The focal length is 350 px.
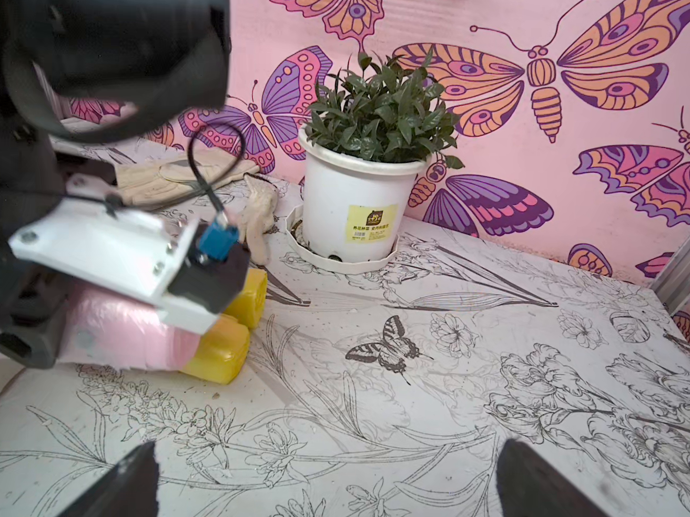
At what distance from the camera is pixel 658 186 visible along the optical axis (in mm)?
538

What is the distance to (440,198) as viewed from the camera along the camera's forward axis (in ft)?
2.071

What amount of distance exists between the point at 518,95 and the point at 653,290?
1.220ft

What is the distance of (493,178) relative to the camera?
59.4 cm

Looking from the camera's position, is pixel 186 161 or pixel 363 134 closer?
pixel 363 134

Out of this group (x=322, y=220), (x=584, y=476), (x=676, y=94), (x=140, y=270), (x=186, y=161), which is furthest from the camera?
(x=186, y=161)

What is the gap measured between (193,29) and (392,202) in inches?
12.93

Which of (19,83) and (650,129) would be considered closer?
(19,83)

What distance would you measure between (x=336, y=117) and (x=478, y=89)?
0.909 feet

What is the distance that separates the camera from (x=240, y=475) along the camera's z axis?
9.91 inches

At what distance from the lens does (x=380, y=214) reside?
432mm

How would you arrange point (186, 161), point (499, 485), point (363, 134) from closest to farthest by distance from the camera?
point (499, 485)
point (363, 134)
point (186, 161)

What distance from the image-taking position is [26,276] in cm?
13.9

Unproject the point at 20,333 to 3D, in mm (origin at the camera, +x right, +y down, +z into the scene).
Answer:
(-136, 30, 142)

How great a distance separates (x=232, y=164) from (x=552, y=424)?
0.574 m

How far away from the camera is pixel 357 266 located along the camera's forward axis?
1.497 feet

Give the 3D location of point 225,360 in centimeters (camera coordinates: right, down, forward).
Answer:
(-9.7, 7.7, 28.3)

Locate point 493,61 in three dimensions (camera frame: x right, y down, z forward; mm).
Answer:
(211, -264, 524)

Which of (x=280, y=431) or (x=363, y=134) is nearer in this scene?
(x=280, y=431)

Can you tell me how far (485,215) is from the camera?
0.623 meters

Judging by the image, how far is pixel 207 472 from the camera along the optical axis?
248 millimetres

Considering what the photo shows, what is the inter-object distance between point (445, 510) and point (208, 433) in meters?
0.186

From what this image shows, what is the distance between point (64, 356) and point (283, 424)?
0.540 feet
